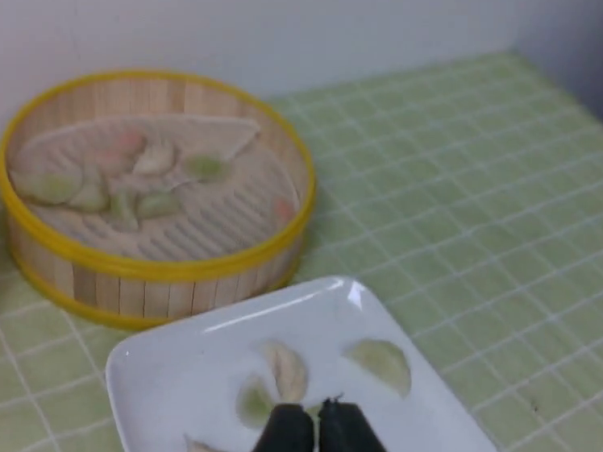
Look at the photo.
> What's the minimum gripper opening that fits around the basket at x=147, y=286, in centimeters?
25.2 cm
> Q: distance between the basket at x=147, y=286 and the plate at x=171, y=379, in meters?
0.070 m
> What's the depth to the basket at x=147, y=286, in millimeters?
526 mm
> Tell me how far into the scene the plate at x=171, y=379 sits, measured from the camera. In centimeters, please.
52.8 cm
